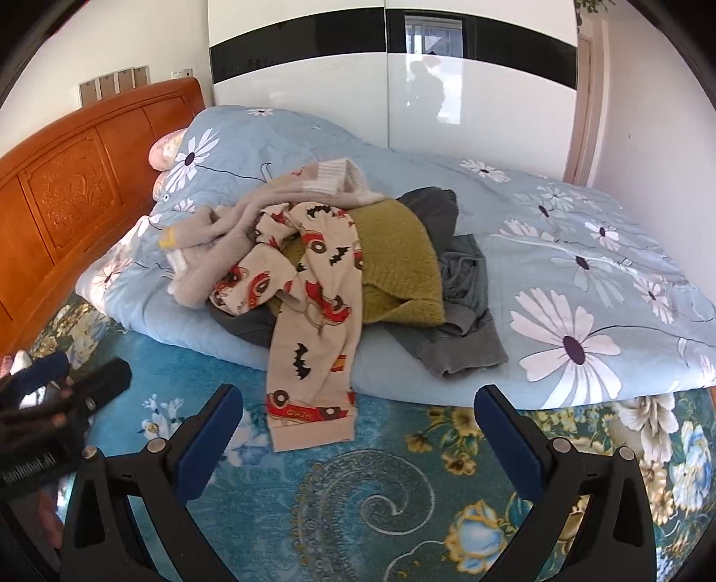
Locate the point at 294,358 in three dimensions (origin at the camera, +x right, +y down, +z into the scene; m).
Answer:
(-0.075, 0.062, 0.319)

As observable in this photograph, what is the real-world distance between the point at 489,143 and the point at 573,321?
1.269 m

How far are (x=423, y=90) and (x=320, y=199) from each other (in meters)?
1.176

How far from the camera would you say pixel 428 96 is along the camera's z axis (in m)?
1.060

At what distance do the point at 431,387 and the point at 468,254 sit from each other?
217 mm

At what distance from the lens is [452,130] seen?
45.50 inches

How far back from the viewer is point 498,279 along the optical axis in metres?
0.394

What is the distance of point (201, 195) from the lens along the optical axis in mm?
683

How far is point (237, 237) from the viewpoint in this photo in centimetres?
39.0

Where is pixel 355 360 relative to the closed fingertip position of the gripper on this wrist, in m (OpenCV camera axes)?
(-0.003, 0.027, 0.192)

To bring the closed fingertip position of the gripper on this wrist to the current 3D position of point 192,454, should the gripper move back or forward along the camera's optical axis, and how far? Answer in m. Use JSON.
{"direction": "back", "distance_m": 0.067}

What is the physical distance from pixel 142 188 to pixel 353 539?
1.360 m

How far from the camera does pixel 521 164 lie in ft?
3.814

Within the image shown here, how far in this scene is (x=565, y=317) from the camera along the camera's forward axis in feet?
1.067

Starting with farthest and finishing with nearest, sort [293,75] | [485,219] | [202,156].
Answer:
[293,75] → [202,156] → [485,219]

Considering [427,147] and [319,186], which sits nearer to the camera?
[319,186]

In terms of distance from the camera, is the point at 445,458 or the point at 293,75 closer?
the point at 445,458

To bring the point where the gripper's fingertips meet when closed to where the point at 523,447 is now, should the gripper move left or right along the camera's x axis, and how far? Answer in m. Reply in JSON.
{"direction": "right", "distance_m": 0.049}

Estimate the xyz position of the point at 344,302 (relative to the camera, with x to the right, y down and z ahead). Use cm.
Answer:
(-1.5, -0.5, 33.2)

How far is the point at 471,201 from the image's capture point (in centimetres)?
68.7

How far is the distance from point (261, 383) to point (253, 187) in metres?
0.611

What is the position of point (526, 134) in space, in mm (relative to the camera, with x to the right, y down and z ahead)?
(899, -913, 1037)

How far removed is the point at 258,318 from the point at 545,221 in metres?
0.740

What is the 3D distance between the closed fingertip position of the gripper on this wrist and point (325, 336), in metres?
0.197

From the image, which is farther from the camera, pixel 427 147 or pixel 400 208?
pixel 427 147

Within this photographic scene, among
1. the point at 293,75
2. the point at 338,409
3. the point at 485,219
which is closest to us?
the point at 338,409

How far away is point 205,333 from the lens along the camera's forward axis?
0.376 meters
